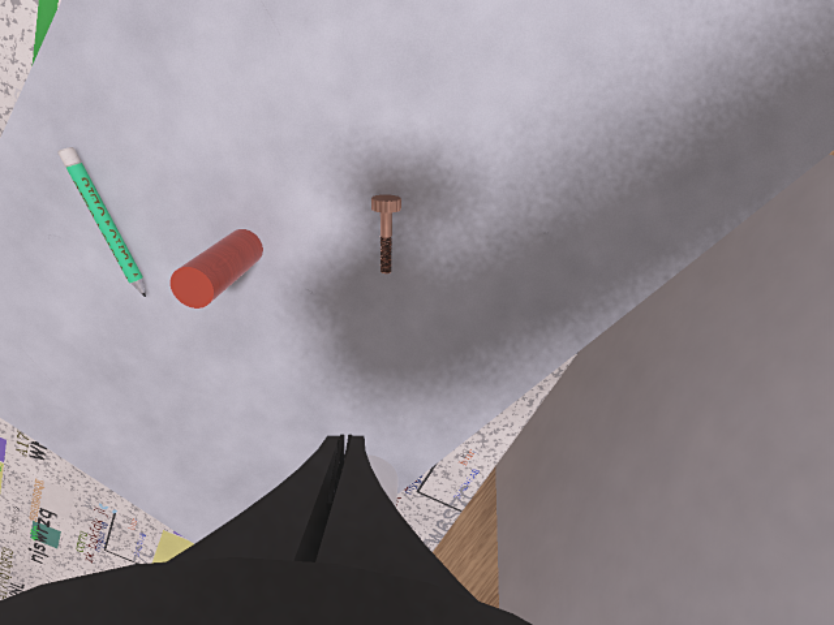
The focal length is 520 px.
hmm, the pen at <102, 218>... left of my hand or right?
left

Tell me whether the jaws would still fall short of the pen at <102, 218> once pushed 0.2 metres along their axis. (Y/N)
Y

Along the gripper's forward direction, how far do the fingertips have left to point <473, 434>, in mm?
272 millimetres

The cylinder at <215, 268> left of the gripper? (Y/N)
Y

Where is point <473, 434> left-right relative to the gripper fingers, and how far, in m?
0.068 metres to the right

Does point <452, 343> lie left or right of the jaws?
right

